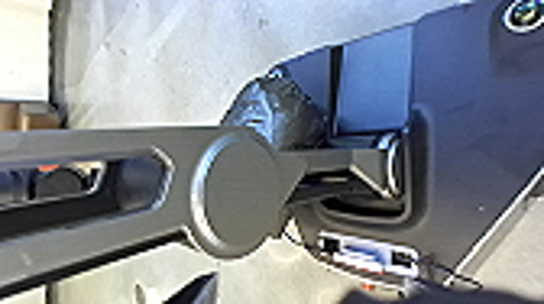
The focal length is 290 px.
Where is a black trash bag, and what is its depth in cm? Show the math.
Position in the image: (273, 108)
Endpoints: (241, 91), (324, 126)
Apparent span = √((324 − 241)² + (126 − 91)²) = 90 px
Physical span ≈ 18.9 cm
Distance from the camera = focal length × physical span ÷ apparent span = 290 × 18.9 ÷ 90 = 60.9 cm
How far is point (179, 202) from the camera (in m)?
0.252
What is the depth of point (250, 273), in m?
1.316
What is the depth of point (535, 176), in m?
0.444
